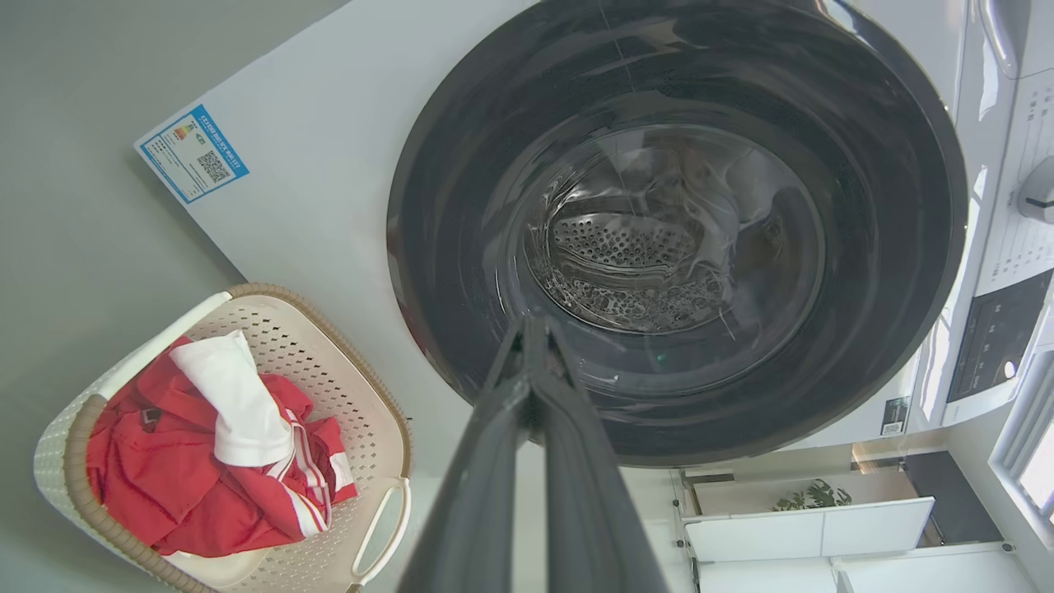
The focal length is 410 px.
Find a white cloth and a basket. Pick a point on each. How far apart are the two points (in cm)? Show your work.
White cloth: at (214, 361), depth ≈ 37.1 cm
Basket: at (301, 351), depth ≈ 44.7 cm
Gap in the image plane ≈ 4.2 cm
Depth gap = 44.7 - 37.1 = 7.6 cm
Total distance = √(gap in the image plane² + depth gap²) = √(4.2² + 7.6²) = 8.7 cm
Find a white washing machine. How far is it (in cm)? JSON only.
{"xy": [280, 171], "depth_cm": 37.7}
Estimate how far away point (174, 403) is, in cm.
35.2
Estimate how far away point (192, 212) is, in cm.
42.4
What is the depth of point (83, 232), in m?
0.366
